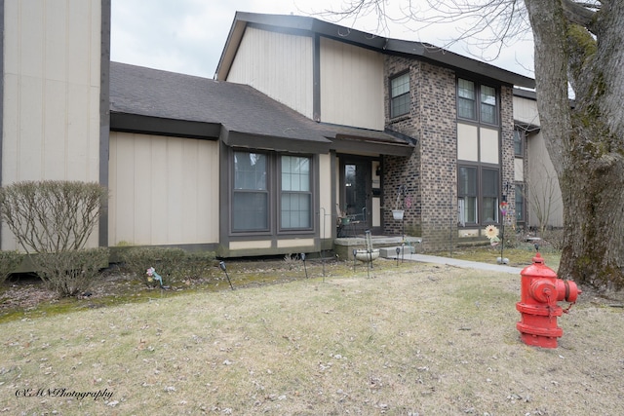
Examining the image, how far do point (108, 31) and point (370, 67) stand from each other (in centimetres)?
745

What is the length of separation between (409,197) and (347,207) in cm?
180

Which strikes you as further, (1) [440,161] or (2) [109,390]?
(1) [440,161]

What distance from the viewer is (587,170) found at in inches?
188

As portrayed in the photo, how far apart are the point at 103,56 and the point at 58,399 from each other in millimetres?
5847

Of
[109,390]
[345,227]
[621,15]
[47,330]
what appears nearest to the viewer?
[109,390]

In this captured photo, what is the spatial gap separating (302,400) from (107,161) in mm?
5555

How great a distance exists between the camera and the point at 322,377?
2857mm

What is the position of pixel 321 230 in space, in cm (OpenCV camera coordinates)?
(23, 55, 921)

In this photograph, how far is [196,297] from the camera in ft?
16.5

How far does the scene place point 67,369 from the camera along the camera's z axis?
2867 mm

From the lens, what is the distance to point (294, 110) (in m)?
11.2

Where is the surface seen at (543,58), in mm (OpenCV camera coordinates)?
(3120, -2010, 5023)

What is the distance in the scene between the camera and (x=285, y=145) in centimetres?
805

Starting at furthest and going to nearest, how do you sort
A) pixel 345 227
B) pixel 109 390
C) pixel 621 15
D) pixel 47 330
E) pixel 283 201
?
pixel 345 227
pixel 283 201
pixel 621 15
pixel 47 330
pixel 109 390

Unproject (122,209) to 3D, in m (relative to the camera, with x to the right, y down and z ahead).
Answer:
(-3.62, 0.04, 7.11)

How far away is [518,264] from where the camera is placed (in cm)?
823

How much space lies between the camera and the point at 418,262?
8.37m

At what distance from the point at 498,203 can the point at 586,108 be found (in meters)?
7.68

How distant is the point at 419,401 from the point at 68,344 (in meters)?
3.03

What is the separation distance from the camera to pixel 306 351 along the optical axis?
130 inches

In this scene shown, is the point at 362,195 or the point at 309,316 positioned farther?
the point at 362,195
